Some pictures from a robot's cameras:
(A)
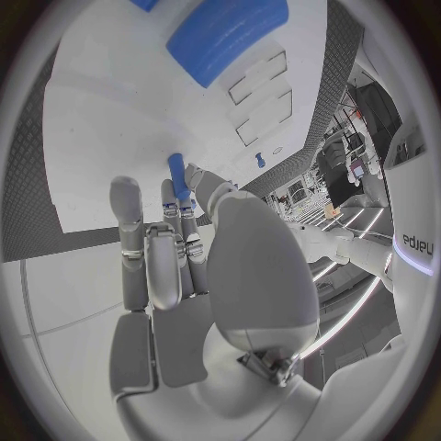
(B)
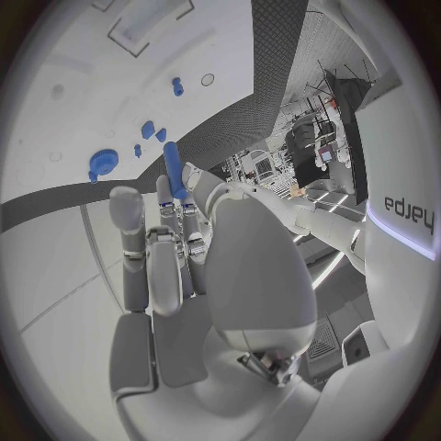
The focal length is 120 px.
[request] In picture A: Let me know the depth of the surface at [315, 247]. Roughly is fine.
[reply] 331 millimetres.
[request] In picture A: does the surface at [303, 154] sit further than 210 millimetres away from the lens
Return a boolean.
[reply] True
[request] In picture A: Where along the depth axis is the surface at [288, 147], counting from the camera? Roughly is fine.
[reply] 226 millimetres.
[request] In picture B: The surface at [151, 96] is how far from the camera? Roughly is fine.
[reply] 131 millimetres.
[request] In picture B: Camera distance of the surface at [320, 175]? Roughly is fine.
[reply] 2473 millimetres.
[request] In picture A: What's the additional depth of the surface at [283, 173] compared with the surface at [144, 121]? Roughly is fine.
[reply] 356 millimetres.
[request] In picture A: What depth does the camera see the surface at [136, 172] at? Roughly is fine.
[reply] 123 millimetres.
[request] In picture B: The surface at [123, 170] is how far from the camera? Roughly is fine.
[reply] 266 millimetres.
